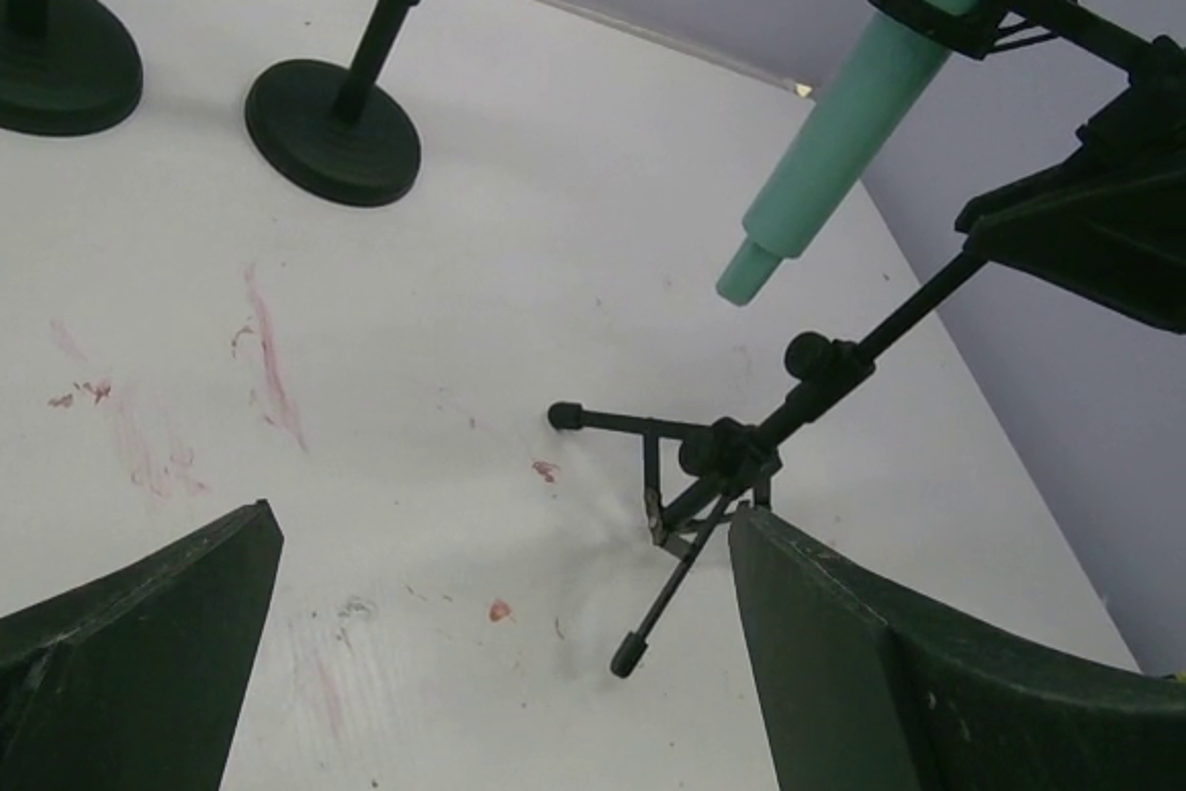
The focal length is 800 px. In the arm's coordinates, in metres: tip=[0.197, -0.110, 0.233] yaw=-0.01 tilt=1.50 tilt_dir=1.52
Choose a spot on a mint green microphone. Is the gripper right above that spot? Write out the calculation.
Mint green microphone: at (892, 62)
Going straight down, the gripper lands at: (232, 758)
Gap right in the image ≈ 0.134 m
Gap up in the image ≈ 0.207 m
Image right, in the arm's axes = (cos(yaw), sin(yaw)) = (cos(-0.01), sin(-0.01)) = (1.000, -0.010)
Image up, in the arm's axes = (-sin(yaw), cos(yaw)) = (0.010, 1.000)
Move = gap right × image right + gap up × image up = 0.134 × (1.000, -0.010) + 0.207 × (0.010, 1.000) = (0.136, 0.206) m
New position = tip + move = (0.197, -0.110) + (0.136, 0.206) = (0.333, 0.096) m
Distance to move = √(0.136² + 0.206²) = 0.247 m
Lined up (within 0.02 m)? 0.247 ≥ 0.02, so no
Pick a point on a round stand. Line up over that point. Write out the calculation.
Round stand: at (360, 164)
Going straight down, the gripper lands at: (232, 758)
Gap right in the image ≈ 0.000 m
Gap up in the image ≈ 0.336 m
Image right, in the arm's axes = (cos(yaw), sin(yaw)) = (cos(-0.01), sin(-0.01)) = (1.000, -0.010)
Image up, in the arm's axes = (-sin(yaw), cos(yaw)) = (0.010, 1.000)
Move = gap right × image right + gap up × image up = 0.000 × (1.000, -0.010) + 0.336 × (0.010, 1.000) = (0.003, 0.336) m
New position = tip + move = (0.197, -0.110) + (0.003, 0.336) = (0.200, 0.226) m
Distance to move = √(0.003² + 0.336²) = 0.336 m
Lined up already (within 0.02 m)? 0.336 ≥ 0.02, so no
